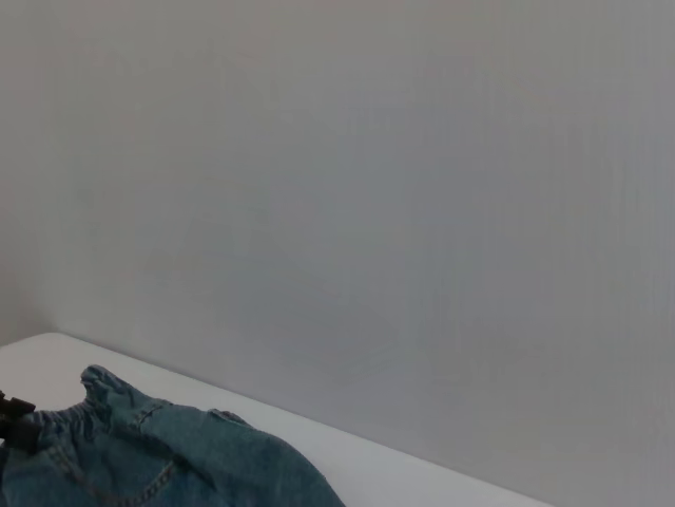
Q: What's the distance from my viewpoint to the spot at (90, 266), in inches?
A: 28.6 inches
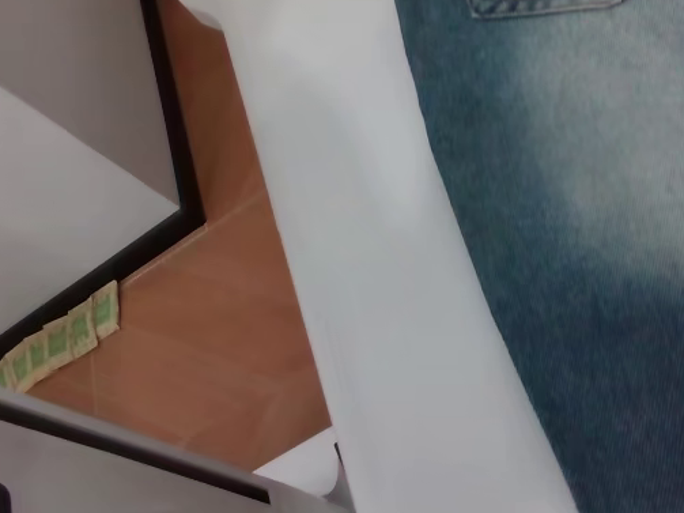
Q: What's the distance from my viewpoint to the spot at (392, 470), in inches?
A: 11.9 inches
